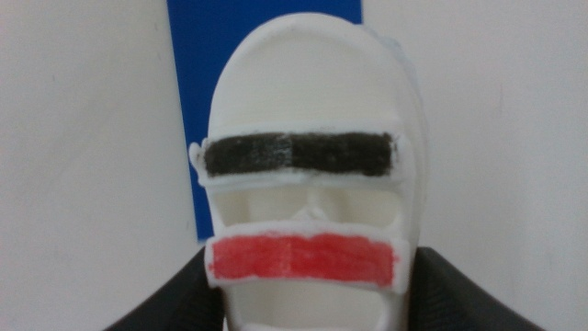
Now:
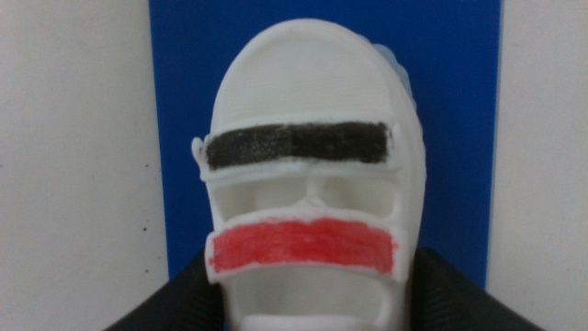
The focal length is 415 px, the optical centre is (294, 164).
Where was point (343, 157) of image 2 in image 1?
moved
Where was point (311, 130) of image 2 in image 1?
moved
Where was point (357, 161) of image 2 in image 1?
moved
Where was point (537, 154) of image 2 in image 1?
out of view
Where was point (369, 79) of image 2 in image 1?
moved
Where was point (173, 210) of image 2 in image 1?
[178, 37]
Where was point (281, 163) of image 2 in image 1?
moved
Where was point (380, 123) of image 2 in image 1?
moved
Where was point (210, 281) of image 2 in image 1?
on the gripper
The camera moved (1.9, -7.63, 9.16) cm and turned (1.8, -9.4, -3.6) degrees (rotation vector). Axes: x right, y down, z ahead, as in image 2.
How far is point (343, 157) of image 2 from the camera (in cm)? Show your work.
In image 1: it moved, so can't triangulate
Depth by eye ~ 9.5 cm
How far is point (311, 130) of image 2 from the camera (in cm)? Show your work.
In image 1: it moved, so can't triangulate
Depth by eye ~ 9.7 cm
